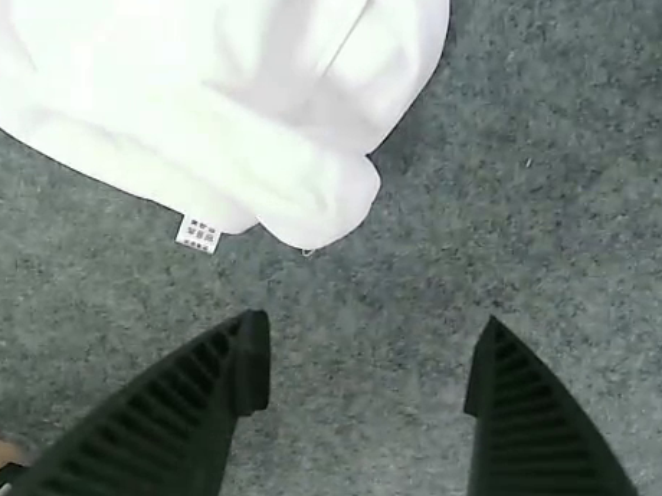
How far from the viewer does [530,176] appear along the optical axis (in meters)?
0.251

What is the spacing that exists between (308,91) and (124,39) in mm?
62

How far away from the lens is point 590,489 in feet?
0.277

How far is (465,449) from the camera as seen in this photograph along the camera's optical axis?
0.958 ft

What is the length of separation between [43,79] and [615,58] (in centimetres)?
20.2

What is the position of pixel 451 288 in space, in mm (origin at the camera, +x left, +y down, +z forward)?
(-48, 16, 264)

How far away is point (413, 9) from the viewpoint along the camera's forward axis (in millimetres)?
215

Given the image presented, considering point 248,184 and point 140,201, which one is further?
point 140,201

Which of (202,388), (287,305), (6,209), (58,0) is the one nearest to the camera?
(202,388)

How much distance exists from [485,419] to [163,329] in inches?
6.96

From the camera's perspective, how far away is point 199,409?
104 mm

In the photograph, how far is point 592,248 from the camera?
26.5cm

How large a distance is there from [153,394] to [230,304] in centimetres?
15.0

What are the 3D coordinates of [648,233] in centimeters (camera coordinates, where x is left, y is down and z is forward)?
(-12.8, -0.6, 26.6)

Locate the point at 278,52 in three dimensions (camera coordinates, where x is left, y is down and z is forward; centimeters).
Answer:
(1.7, -6.4, 21.1)

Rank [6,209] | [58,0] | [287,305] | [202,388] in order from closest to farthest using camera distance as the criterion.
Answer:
[202,388]
[58,0]
[6,209]
[287,305]

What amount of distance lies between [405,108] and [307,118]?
0.126ft

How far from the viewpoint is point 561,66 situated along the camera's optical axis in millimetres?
238

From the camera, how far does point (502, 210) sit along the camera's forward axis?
25.5cm

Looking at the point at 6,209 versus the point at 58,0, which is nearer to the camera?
the point at 58,0

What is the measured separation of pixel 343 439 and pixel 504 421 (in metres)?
0.192

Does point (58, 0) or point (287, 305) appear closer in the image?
point (58, 0)

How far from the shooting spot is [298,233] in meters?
0.207
